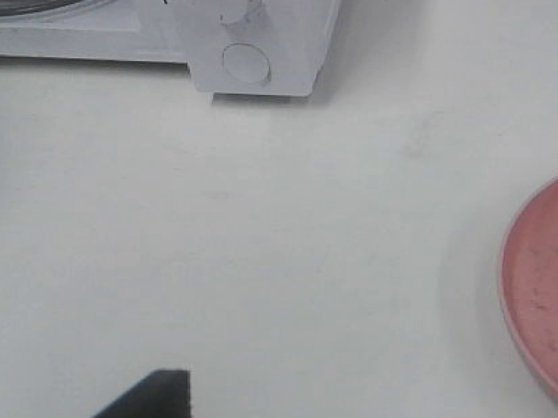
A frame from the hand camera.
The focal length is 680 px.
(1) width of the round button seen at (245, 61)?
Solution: roughly 1.3 in
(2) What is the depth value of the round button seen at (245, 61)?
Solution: roughly 19.0 in
